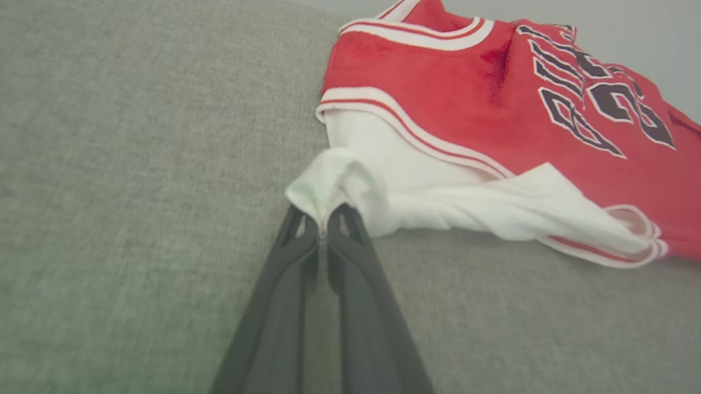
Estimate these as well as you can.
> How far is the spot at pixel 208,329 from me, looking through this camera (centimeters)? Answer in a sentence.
I'd say 10.4 centimetres.
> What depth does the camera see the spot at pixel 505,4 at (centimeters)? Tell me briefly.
Around 38.8 centimetres.
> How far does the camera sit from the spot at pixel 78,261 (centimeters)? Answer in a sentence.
It's 10.1 centimetres away.
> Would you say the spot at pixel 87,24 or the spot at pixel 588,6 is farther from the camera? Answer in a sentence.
The spot at pixel 588,6 sits farther back.
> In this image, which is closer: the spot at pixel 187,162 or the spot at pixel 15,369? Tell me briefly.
Going with the spot at pixel 15,369.
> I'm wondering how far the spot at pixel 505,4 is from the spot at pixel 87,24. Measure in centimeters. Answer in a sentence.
The distance is about 41.3 centimetres.
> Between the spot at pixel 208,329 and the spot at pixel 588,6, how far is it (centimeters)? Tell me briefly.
Straight line: 50.1 centimetres.
